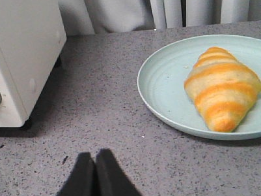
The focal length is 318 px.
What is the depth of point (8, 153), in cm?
38.7
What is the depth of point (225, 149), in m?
0.336
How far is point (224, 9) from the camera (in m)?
0.546
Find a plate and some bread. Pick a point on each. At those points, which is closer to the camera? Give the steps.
Plate: at (167, 78), depth ≈ 44.5 cm
Bread: at (222, 87), depth ≈ 34.8 cm
Depths: 34.8 < 44.5
Closer: bread
